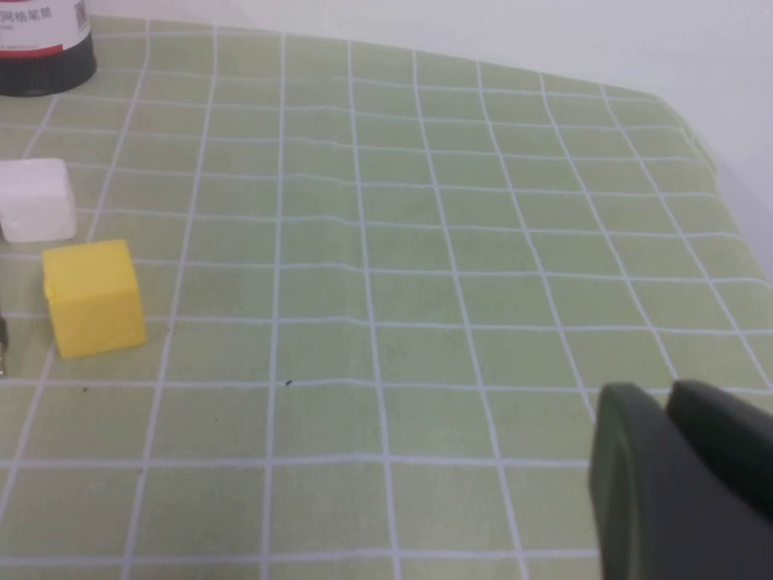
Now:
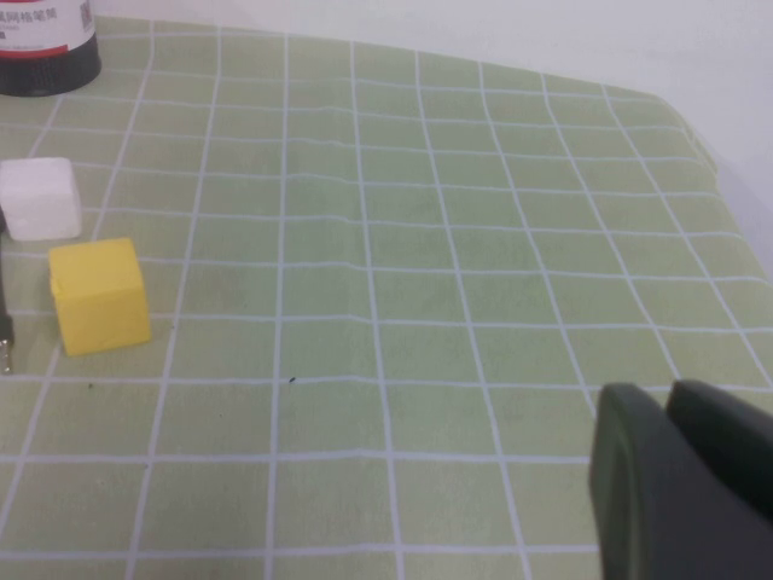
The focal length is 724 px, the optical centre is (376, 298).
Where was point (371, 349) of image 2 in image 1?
[368, 352]
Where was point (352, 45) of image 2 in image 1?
[349, 44]
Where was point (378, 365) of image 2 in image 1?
[375, 368]
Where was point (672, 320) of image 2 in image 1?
[671, 322]
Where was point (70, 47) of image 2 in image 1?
[65, 47]
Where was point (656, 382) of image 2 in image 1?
[656, 384]
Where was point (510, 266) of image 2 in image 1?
[508, 267]
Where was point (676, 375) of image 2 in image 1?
[676, 376]
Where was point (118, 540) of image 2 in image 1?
[113, 546]
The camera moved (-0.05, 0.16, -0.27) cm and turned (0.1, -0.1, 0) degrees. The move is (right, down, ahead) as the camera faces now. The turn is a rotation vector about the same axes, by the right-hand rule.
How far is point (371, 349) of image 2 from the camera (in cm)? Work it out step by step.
In image 1: (368, 352)
Lens distortion: small
Without the rotation = (368, 352) rotated by (-0.1, 0.1, 0) degrees = (369, 353)
Shift in y = 353 - 349 = 4 px, too small to triangulate
Depth ~ 35.3 cm
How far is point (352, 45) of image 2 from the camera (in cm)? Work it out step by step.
In image 1: (349, 44)
Lens distortion: small
Without the rotation = (349, 44) rotated by (-0.1, 0.1, 0) degrees = (350, 45)
Shift in x = 350 - 352 = -2 px, too small to triangulate
Depth ~ 59.1 cm
